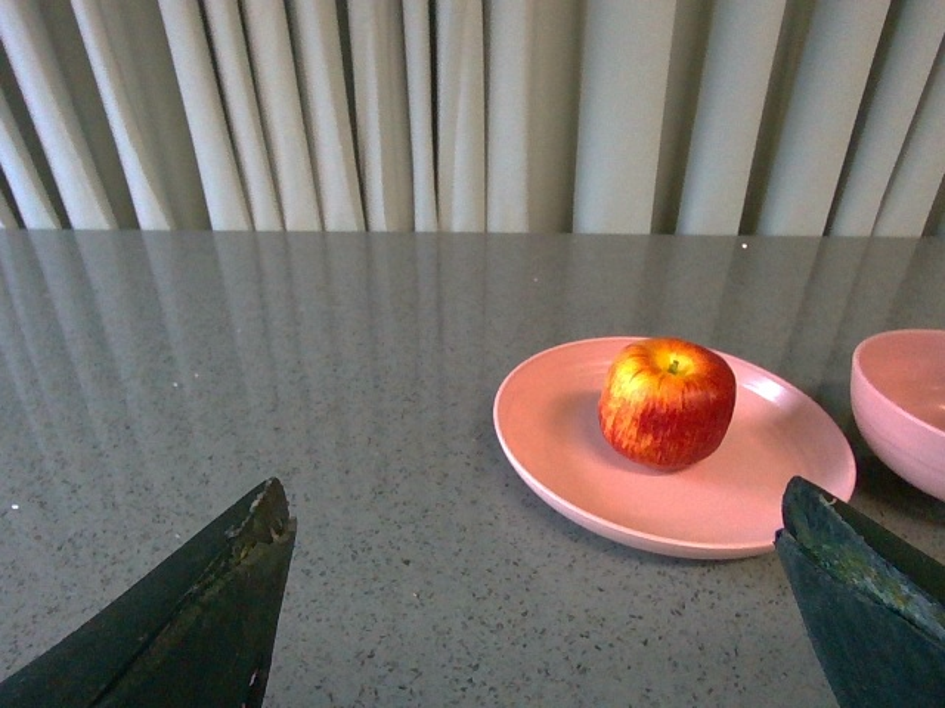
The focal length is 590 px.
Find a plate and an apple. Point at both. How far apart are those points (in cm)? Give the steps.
Plate: at (716, 508), depth ≈ 30.3 cm
Apple: at (668, 397), depth ≈ 29.4 cm
Gap across the image ≈ 6.4 cm
Depth gap = 30.3 - 29.4 = 0.9 cm
Total distance = √(gap across the image² + depth gap²) = √(6.4² + 0.9²) = 6.5 cm
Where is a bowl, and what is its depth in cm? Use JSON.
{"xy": [897, 379], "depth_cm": 36.5}
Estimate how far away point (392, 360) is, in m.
0.452
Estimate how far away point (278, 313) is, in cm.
53.1
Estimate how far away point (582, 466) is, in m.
0.333
